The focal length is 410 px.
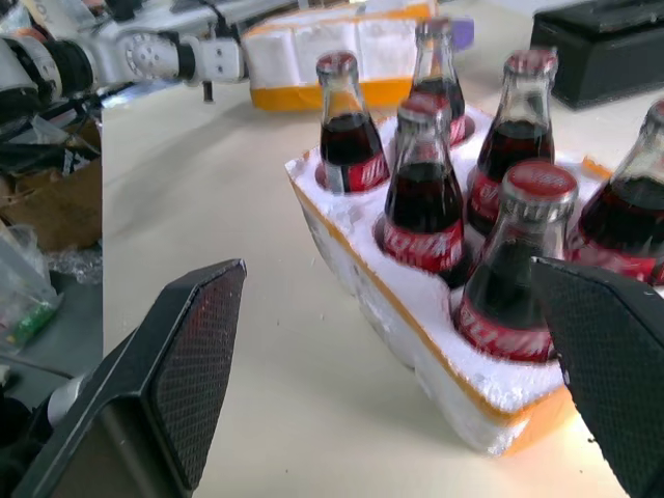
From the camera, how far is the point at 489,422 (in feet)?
0.655

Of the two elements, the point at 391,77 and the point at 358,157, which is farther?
the point at 391,77

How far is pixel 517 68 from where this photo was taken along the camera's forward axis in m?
0.225

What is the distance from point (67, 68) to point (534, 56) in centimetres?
44.0

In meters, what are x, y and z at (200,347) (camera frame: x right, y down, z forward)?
(-0.022, 0.017, 0.070)

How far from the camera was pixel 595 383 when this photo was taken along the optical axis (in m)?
0.075

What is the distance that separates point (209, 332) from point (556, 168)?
15.1 centimetres

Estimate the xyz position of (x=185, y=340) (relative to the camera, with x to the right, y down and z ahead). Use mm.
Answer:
(-22, 15, 65)

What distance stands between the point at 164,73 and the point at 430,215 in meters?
0.430

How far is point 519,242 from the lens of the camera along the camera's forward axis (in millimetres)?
169

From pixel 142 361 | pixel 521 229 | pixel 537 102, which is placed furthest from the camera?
pixel 537 102

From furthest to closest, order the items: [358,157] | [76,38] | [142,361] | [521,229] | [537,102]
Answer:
[76,38], [358,157], [537,102], [521,229], [142,361]

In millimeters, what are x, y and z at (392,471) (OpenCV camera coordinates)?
(41, 139, 253)

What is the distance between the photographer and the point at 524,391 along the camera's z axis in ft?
0.593

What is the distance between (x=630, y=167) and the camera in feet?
0.636

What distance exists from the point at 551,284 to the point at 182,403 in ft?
0.261

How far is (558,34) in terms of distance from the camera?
0.492 meters

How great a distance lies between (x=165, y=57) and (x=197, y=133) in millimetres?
136

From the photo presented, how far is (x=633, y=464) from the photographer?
0.065 meters

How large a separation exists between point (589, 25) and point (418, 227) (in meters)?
0.408

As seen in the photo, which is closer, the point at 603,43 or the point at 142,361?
the point at 142,361

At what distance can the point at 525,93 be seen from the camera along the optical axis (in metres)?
0.231

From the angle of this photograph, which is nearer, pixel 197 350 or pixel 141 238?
pixel 197 350
